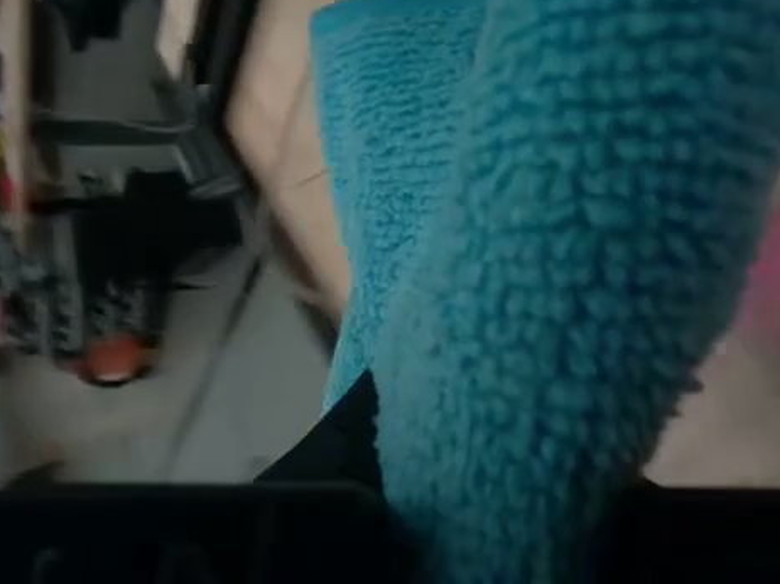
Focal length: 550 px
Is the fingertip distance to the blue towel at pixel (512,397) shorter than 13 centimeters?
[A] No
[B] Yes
B
